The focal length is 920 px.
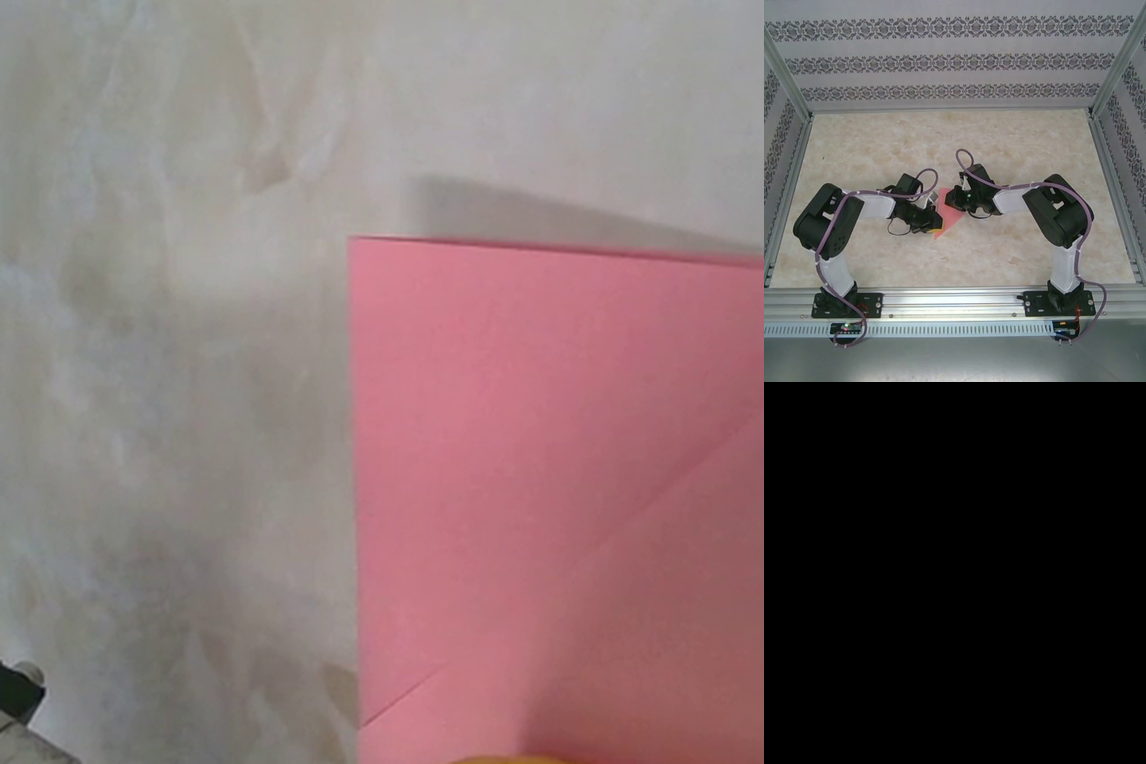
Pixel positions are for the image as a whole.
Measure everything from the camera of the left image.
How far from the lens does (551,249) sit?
3.33 inches

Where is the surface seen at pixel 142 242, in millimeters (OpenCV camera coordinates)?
(-38, -22, 158)

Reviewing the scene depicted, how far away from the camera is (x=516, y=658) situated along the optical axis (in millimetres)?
89

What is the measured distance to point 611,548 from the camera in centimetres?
7.9

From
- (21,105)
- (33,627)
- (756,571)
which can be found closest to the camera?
(756,571)

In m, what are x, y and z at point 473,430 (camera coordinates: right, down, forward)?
(0.009, 0.005, 0.092)

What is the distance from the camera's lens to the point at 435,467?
0.318ft

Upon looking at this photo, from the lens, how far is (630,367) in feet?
0.251

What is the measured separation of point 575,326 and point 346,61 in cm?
4.8

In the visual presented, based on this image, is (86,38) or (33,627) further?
(33,627)

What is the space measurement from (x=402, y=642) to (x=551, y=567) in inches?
1.02

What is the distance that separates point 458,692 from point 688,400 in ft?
0.144

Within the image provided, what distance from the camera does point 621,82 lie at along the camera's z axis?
7.9cm

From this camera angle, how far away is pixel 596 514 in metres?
0.081

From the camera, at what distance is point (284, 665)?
0.131m

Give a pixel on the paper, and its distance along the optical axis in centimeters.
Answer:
[692,493], 7.2 centimeters

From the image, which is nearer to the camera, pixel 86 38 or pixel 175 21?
pixel 175 21

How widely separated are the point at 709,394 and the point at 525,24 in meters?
0.040
